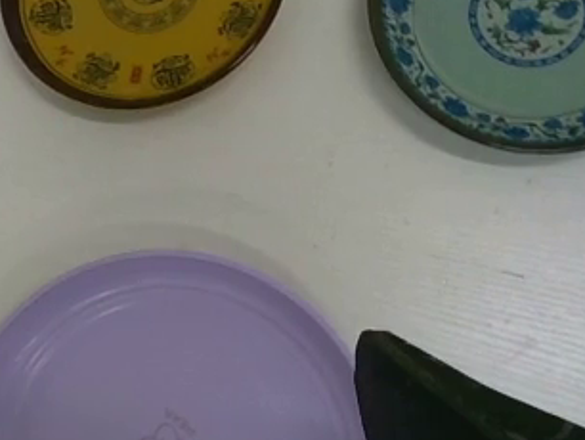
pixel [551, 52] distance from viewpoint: 37 cm
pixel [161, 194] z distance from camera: 36 cm
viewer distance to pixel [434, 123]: 37 cm
